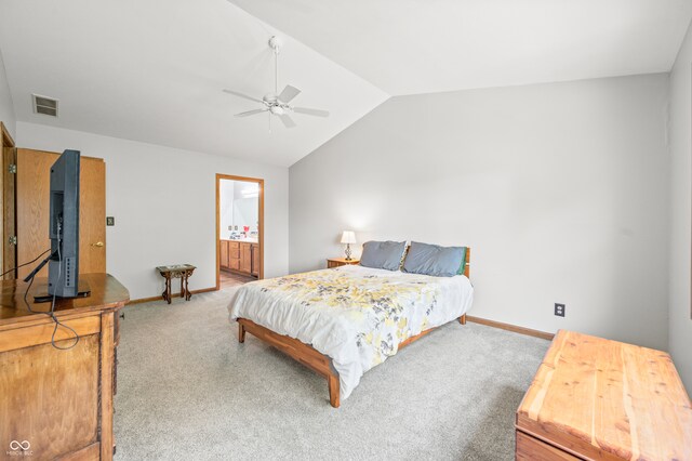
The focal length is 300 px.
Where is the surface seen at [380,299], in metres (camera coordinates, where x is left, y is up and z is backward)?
(-0.28, -0.57, -2.50)

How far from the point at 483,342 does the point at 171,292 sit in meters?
4.35

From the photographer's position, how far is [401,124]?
437 cm

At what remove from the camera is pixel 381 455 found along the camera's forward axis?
164 centimetres

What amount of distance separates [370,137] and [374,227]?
4.65 feet

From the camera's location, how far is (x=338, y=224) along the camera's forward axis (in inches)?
209

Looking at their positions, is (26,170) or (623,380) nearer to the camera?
(623,380)

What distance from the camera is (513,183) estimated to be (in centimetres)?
345

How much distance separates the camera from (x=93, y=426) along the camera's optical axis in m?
1.27

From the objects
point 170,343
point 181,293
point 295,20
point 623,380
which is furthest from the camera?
point 181,293

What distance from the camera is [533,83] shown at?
3273 millimetres

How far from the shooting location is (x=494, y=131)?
358 centimetres

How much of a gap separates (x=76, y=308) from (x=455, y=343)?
119 inches

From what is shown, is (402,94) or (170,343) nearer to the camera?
(170,343)

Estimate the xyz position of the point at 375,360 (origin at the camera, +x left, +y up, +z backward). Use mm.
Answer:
(-214, -938, -2184)

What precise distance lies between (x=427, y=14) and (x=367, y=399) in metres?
2.85

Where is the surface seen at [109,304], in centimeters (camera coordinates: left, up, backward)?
(96, -30, -124)

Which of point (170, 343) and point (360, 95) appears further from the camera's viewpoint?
point (360, 95)

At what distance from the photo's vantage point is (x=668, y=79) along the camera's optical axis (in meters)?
2.62

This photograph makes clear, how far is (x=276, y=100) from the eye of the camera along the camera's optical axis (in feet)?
8.86

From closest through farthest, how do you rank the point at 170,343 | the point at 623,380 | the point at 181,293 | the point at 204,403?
the point at 623,380 → the point at 204,403 → the point at 170,343 → the point at 181,293

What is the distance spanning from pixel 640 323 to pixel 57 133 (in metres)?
6.66

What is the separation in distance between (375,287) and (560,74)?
2.73 meters
